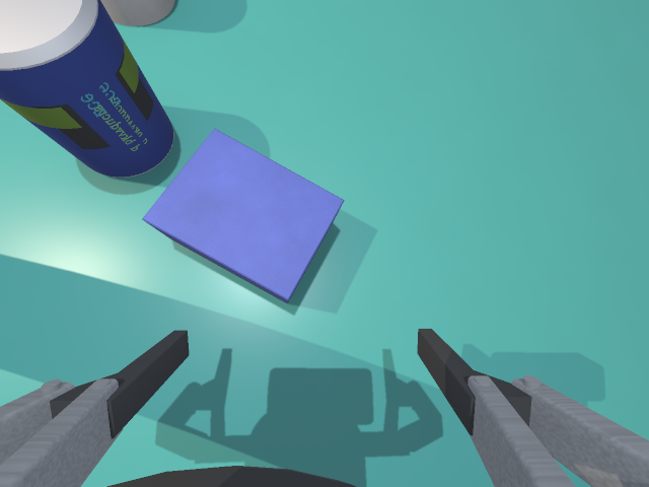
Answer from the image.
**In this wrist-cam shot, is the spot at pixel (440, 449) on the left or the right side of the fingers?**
Right, no doubt.

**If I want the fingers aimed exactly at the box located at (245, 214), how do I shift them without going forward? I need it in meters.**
I'd say 0.041 meters to the left and 0.058 meters up.

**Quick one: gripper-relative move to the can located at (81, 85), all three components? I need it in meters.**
Roughly 0.117 meters to the left, 0.125 meters up and 0.033 meters forward.

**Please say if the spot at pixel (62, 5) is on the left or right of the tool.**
I'm going with left.

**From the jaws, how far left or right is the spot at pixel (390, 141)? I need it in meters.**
My estimate is 0.075 meters to the right.

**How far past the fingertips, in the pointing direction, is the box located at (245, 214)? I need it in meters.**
Around 0.059 meters to go.

